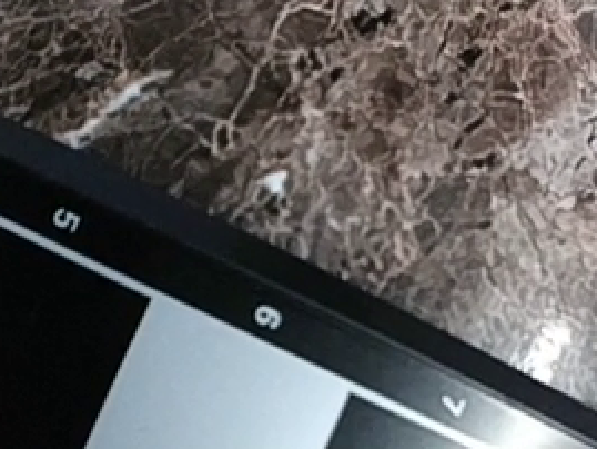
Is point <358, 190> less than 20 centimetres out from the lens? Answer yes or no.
Yes.

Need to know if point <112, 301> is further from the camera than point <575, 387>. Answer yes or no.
No.

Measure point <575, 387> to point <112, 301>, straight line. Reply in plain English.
It comes to 8.8 centimetres.

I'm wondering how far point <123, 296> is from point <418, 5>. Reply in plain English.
Approximately 7.8 centimetres.

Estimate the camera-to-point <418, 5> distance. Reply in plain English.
Maybe 14.0 centimetres.

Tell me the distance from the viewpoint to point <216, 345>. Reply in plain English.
Roughly 10.6 centimetres.

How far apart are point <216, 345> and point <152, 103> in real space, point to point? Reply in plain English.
Approximately 4.4 centimetres.

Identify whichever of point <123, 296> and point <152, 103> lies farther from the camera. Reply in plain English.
I think point <152, 103>.

